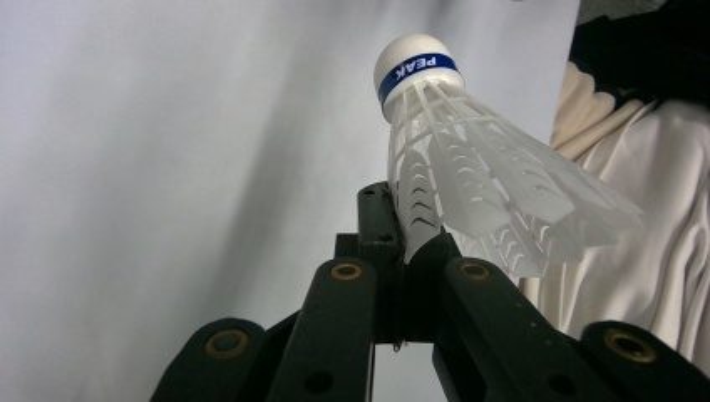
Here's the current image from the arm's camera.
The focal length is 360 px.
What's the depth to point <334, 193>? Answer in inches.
8.0 inches
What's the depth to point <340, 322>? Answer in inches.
2.4 inches
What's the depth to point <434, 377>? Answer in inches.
8.2 inches
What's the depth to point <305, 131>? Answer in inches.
8.0 inches
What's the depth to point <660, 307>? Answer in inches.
9.6 inches
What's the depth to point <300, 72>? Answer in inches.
8.0 inches
